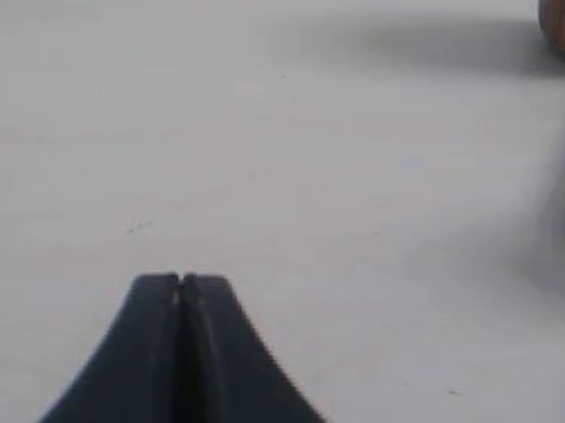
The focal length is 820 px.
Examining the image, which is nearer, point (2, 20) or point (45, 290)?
point (45, 290)

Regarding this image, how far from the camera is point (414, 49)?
50.7cm

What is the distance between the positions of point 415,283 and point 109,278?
0.130 metres

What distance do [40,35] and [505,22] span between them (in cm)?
29.9

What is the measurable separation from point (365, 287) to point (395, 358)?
37 millimetres

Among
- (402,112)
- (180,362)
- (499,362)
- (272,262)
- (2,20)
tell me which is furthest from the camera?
(2,20)

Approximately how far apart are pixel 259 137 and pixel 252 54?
0.086 m

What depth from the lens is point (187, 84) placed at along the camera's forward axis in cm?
46.9

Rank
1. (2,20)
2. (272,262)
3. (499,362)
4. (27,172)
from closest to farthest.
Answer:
(499,362) → (272,262) → (27,172) → (2,20)

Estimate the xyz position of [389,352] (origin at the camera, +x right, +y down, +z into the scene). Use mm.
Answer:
(40, 53, 332)

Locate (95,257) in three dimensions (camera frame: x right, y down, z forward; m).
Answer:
(-0.083, 0.021, 0.365)

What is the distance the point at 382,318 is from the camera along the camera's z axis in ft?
1.132

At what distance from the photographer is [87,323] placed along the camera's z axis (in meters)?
0.336

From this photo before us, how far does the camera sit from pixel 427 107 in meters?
0.458

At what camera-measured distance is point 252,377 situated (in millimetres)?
91

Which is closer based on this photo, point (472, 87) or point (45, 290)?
point (45, 290)

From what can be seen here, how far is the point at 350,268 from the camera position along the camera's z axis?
14.36 inches

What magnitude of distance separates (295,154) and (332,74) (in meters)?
0.081

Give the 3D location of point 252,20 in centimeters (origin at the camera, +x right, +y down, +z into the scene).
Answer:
(-1.9, -12.5, 53.0)

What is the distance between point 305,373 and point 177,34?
27.0 centimetres

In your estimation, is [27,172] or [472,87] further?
[472,87]

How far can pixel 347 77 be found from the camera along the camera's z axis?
1.571 ft

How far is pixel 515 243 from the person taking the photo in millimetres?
380
